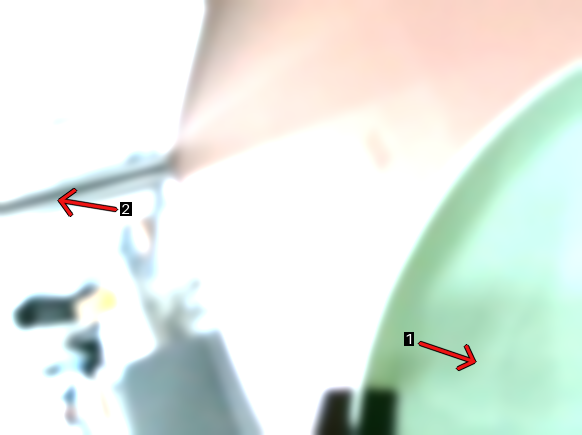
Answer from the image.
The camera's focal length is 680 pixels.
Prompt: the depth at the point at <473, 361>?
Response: 15.5cm.

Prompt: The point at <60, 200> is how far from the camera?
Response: 120.1cm.

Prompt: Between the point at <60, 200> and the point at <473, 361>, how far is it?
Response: 112.9cm.

